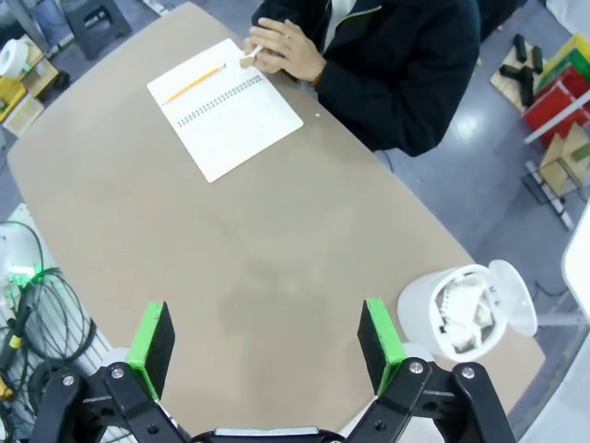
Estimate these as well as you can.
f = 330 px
Which is the more faraway one, pixel x=162, y=317 or pixel x=434, y=38? Answer: pixel x=434, y=38
Between pixel x=55, y=146 and pixel x=554, y=378, what's closest to the camera? Answer: pixel x=55, y=146
Quick one: depth of pixel x=459, y=109 (millimeters)? Answer: around 1683 mm
How far is pixel x=554, y=378 from pixel x=434, y=38 (millimeters)? Answer: around 1957 mm
Could you estimate how far pixel x=224, y=183 is from the camera (millimeters)? Answer: around 583 mm
Please report the distance between the lens and pixel x=306, y=153. [millimeters] Answer: around 602 mm
